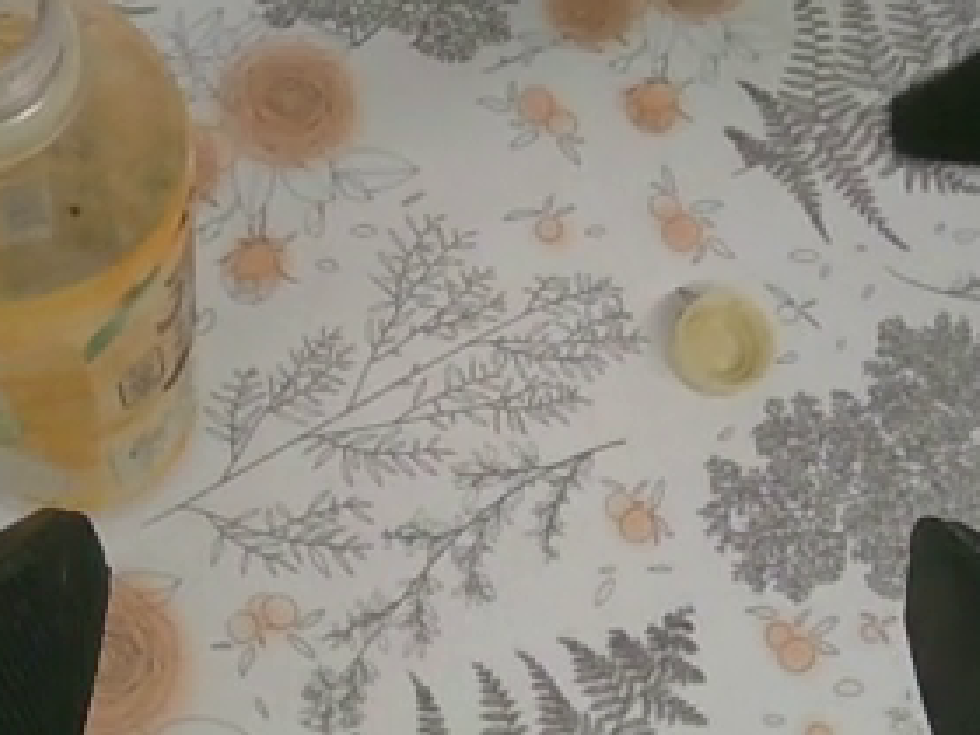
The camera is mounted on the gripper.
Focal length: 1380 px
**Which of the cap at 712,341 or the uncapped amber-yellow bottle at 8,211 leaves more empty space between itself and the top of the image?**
the cap

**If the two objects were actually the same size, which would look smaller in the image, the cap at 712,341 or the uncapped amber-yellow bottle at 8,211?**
the cap

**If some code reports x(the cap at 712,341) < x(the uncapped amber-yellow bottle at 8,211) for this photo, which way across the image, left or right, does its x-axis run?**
left

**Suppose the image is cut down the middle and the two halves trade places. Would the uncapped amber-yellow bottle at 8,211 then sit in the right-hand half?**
yes

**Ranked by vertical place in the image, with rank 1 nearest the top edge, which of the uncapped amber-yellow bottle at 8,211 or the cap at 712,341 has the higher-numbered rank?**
the cap

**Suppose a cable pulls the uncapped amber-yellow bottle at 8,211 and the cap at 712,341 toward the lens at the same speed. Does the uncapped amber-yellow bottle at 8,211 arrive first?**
yes

